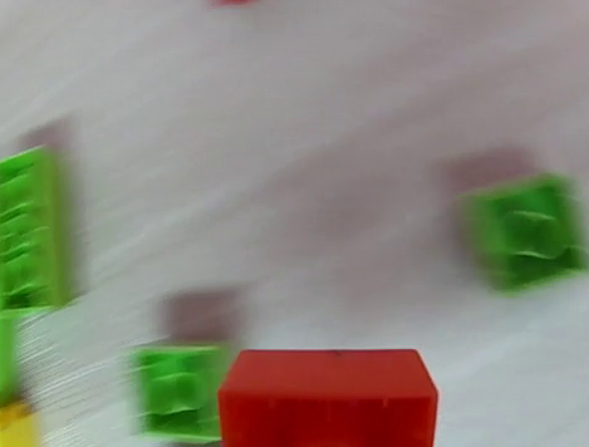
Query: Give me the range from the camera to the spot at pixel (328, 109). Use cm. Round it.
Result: 18
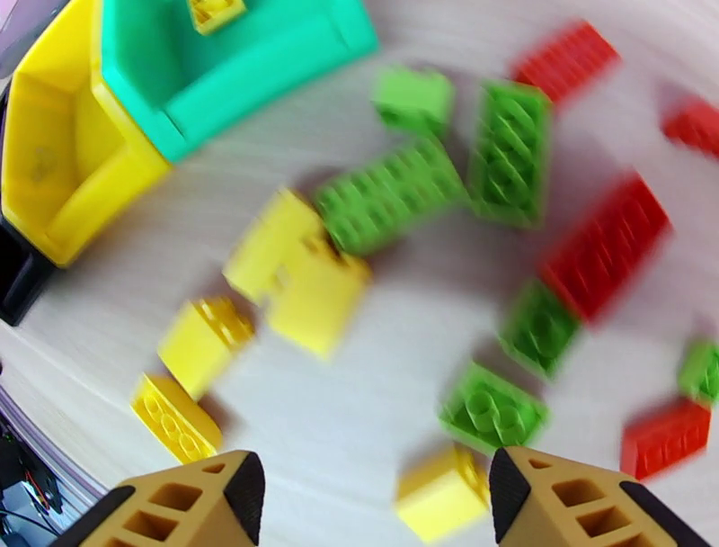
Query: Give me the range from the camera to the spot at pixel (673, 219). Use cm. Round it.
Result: 16
